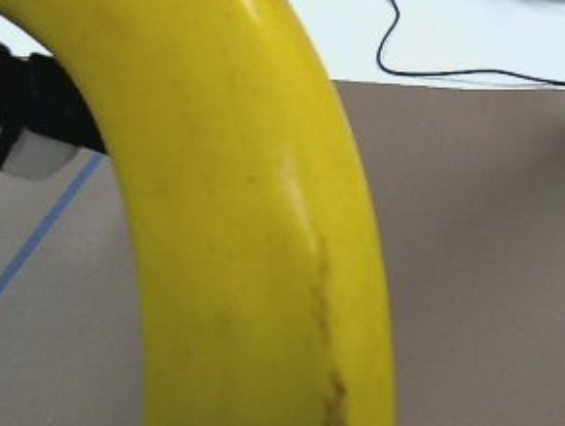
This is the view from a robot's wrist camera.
depth reading for the surface at 150,347 (centimetres) = 14.5
the surface at 488,411 depth from viewpoint (centimetres) = 49.9
Distance (the surface at 321,275, the surface at 14,205) (centimetres) = 58.2
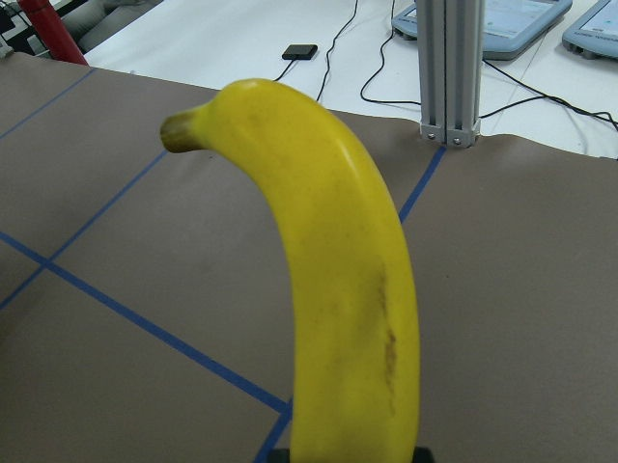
depth reading for the surface at 440,357 (centimetres) = 39.7
the surface at 531,292 depth from viewpoint (centimetres) = 41.7
Distance (the surface at 93,429, the surface at 170,367) (centimetres) = 8.9
